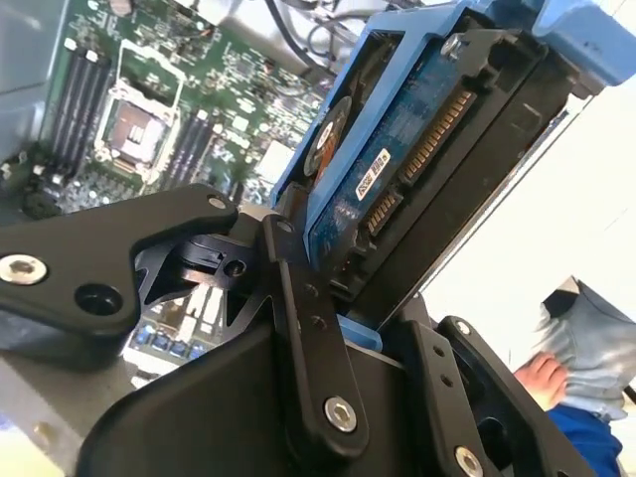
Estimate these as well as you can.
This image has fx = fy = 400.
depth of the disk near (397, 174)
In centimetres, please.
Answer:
10.0
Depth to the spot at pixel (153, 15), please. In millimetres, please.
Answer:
386
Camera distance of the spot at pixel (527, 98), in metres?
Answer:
0.084
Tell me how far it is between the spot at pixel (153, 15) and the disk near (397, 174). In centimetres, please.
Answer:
39.5
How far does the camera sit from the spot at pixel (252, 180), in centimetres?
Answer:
47.0
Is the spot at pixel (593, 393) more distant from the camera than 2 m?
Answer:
No.
